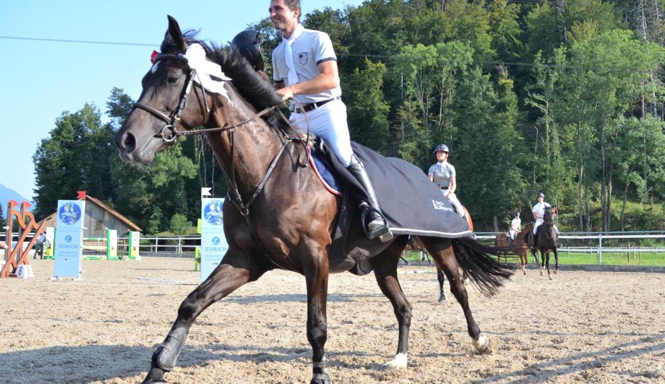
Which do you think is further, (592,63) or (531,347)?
(592,63)

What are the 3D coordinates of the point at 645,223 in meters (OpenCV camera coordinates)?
(26.06, 2.64, 51.97)

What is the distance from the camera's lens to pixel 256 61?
5340 mm

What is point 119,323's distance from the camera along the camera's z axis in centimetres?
869

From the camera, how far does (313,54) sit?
17.6ft

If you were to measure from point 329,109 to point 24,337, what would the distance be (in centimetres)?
463

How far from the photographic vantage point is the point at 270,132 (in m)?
5.10

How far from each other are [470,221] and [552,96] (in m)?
50.1

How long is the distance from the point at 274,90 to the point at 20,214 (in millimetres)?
16547

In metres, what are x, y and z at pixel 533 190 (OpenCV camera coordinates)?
(18.53, -0.15, 57.50)

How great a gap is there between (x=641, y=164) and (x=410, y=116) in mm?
23088

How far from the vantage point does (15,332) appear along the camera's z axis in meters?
7.63

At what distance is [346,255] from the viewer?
551cm

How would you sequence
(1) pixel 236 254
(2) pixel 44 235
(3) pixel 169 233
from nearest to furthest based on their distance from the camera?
1. (1) pixel 236 254
2. (2) pixel 44 235
3. (3) pixel 169 233

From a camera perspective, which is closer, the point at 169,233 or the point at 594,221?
the point at 594,221

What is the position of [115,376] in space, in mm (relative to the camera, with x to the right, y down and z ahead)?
(-1856, 1572, 5336)

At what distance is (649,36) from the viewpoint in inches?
2731

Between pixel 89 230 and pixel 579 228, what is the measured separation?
47287mm

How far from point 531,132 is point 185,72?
6921 cm

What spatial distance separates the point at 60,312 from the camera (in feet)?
32.4

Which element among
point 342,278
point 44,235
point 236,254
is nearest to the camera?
point 236,254

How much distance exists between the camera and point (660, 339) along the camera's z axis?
698 cm
